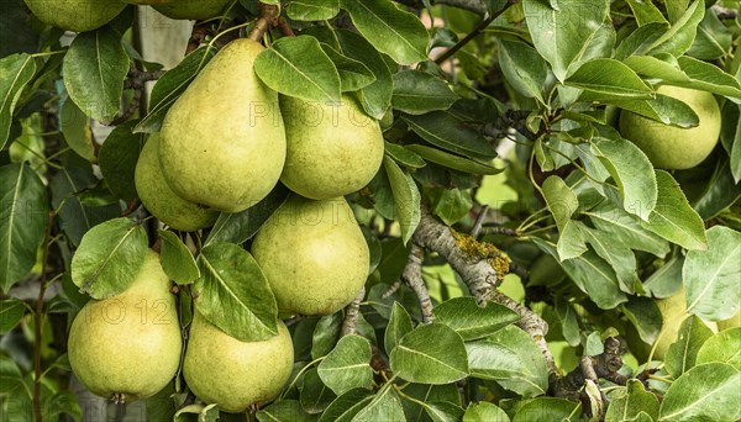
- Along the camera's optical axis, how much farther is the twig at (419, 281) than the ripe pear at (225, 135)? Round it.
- approx. 22 centimeters
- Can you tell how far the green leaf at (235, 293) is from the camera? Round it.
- approx. 88 centimeters
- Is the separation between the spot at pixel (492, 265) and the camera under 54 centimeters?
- no
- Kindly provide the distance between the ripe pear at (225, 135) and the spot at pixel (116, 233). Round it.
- approx. 14 centimeters
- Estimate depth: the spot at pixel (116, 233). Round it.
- approx. 91 centimeters
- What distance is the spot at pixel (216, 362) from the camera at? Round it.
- approx. 89 centimeters
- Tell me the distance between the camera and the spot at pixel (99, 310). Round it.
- approx. 90 centimeters
